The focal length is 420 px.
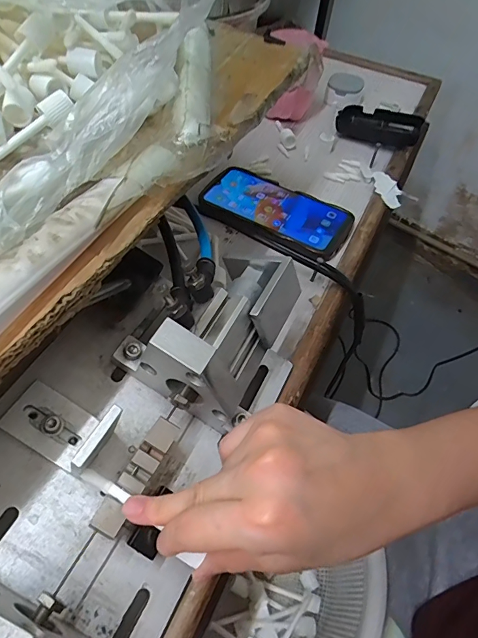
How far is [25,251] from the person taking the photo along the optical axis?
0.689 feet

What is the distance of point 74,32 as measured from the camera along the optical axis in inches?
12.01

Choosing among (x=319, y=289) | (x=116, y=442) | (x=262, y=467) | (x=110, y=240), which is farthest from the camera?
(x=319, y=289)

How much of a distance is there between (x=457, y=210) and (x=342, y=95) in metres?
0.880

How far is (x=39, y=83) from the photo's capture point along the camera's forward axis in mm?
289

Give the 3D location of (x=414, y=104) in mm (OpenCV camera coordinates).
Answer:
(276, -336, 656)

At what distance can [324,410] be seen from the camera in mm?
602

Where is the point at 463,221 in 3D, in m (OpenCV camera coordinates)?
(0.715, -0.309, 1.332)

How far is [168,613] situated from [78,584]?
0.056 meters

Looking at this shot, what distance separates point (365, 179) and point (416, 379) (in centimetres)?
88.0

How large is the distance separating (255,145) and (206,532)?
49.2 centimetres

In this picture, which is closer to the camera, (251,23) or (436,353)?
(251,23)

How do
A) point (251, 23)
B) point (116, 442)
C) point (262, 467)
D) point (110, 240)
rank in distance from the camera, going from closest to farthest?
point (262, 467) → point (110, 240) → point (116, 442) → point (251, 23)

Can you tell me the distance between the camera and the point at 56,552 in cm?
24.1

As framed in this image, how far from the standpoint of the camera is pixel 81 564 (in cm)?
24.2

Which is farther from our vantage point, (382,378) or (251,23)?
(382,378)

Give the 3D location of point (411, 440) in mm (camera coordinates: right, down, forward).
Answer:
(96, 67, 232)

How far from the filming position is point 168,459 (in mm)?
283

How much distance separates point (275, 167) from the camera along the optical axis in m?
0.531

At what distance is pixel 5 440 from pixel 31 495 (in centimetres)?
3.7

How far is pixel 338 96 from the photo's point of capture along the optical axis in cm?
63.9

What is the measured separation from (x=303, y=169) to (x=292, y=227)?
12.8 centimetres

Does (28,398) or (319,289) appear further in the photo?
(319,289)
